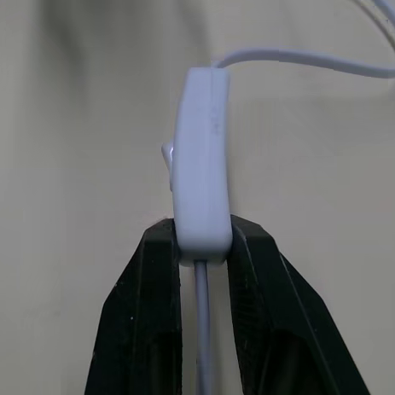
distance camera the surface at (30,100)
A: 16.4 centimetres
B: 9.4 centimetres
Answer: A
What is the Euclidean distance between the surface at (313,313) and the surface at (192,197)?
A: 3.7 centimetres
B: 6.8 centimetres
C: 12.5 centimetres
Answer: A
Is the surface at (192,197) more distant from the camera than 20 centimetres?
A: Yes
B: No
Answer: B
